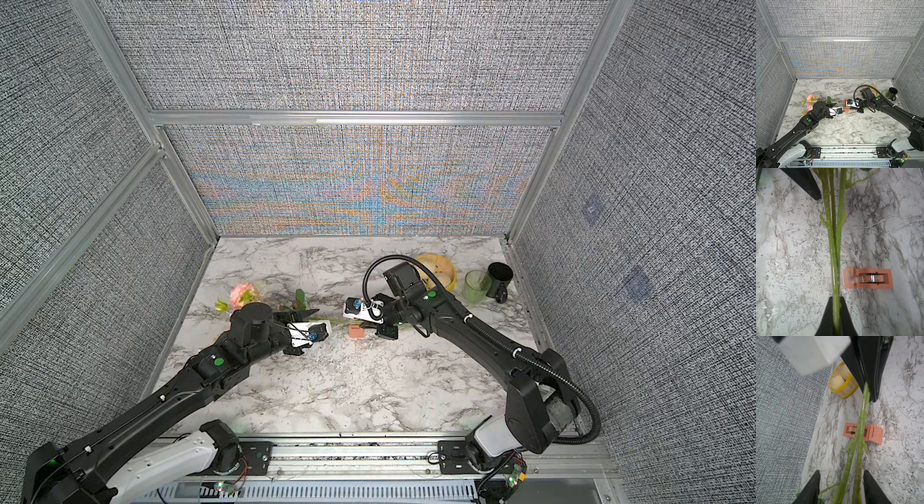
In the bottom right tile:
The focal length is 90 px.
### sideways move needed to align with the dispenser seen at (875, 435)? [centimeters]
right: 9.3

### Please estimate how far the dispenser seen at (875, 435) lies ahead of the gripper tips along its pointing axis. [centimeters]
14.4

